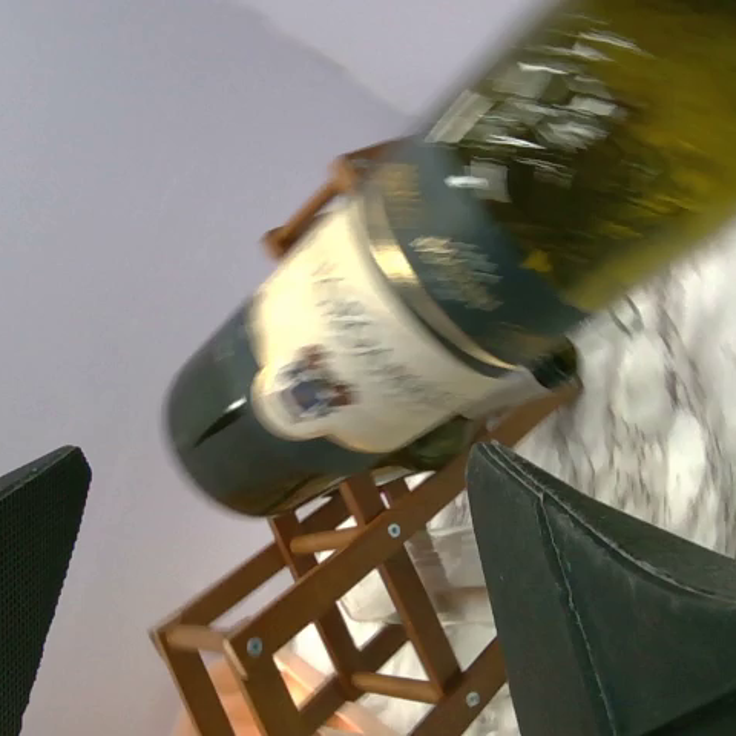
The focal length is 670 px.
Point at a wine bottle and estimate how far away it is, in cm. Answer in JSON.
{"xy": [601, 149], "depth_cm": 14.5}
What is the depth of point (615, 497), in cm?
43.5
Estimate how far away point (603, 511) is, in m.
0.102
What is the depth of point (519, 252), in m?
0.156
